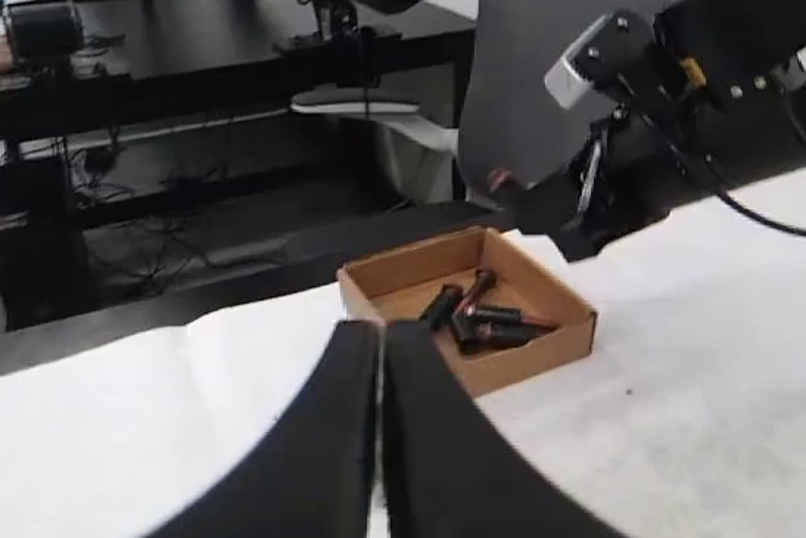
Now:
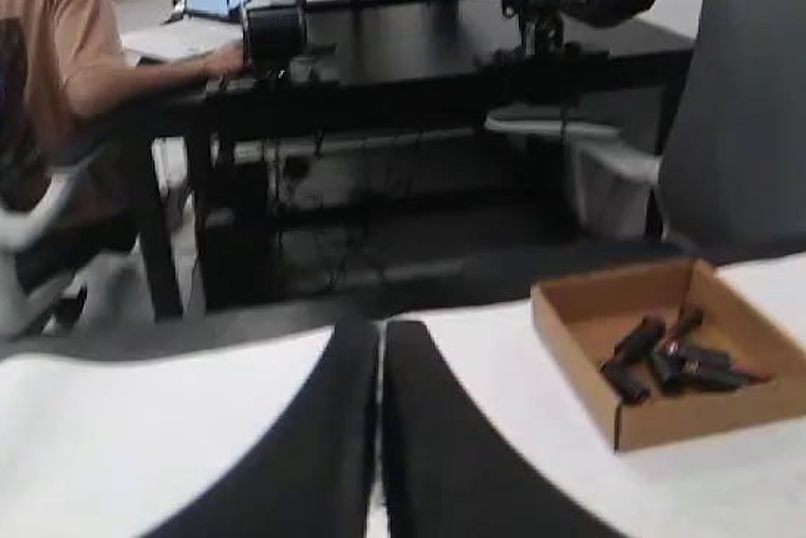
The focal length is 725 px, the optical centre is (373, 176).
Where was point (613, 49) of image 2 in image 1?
[405, 31]
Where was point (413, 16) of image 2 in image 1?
[208, 3]
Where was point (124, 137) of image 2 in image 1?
out of view
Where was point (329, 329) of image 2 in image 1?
[132, 338]
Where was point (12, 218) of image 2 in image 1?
out of view
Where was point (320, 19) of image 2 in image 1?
[105, 9]
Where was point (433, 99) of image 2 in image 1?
[235, 88]
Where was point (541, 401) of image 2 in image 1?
hidden
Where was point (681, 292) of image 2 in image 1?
[475, 258]
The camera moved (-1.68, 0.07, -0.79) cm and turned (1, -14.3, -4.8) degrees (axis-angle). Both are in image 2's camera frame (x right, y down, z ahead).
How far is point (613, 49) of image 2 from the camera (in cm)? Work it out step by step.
Same point in image 1: (405, 31)
Lens distortion: small
Corrected for the turn = (405, 31) rotated by (-1, 14.3, 4.8) degrees = (604, 49)
Shift in x = 604 - 613 = -9 px, too small to triangulate
Depth ≈ 152.8 cm
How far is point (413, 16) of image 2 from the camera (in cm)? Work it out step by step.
Same point in image 1: (208, 3)
Lens distortion: small
Corrected for the turn = (208, 3) rotated by (-1, 14.3, 4.8) degrees = (406, 15)
Shift in x = 406 - 413 = -7 px, too small to triangulate
Depth ≈ 194.9 cm
